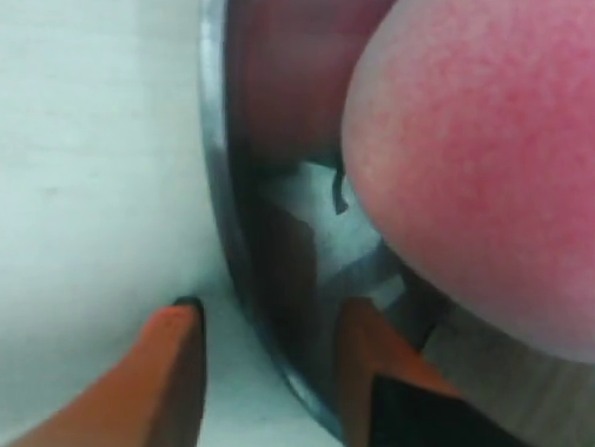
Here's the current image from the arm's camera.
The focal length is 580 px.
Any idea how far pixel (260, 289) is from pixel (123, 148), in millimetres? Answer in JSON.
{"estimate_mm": 41}
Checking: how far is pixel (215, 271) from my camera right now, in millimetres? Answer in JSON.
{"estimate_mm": 131}
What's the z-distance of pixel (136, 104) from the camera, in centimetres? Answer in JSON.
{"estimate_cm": 10.9}
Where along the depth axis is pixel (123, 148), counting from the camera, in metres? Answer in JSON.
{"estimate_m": 0.112}
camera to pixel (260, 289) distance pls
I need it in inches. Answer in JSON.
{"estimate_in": 4.9}
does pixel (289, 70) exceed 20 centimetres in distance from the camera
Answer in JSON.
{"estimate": false}
